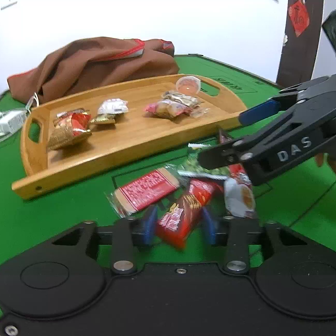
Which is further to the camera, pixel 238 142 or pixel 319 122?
pixel 238 142

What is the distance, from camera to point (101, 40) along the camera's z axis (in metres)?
0.38

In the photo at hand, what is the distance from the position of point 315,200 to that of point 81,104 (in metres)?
0.44

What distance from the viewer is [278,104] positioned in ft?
0.60

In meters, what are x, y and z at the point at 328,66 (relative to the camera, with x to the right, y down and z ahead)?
(1.854, -1.181, 1.420)

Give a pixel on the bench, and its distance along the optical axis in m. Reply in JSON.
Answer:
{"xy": [40, 219], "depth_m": 0.167}

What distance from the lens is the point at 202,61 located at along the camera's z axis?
769mm

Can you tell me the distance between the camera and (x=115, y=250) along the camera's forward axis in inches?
2.82

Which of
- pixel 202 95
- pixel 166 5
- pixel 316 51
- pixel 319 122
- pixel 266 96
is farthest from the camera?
pixel 316 51

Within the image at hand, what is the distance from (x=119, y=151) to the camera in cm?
21.0

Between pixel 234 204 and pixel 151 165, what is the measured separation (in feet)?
0.37

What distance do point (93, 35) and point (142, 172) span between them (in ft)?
2.60

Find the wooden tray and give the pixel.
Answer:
(136, 137)

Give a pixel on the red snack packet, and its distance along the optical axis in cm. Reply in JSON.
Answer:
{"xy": [184, 212], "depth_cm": 15.2}

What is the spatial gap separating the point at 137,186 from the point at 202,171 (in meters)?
0.07

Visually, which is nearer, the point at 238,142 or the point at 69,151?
the point at 238,142

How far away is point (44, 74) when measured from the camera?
0.33 metres

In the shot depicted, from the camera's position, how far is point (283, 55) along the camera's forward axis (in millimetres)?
1300

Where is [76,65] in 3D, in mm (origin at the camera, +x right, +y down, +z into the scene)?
(-195, -210, 328)

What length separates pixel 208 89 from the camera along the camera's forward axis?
451mm
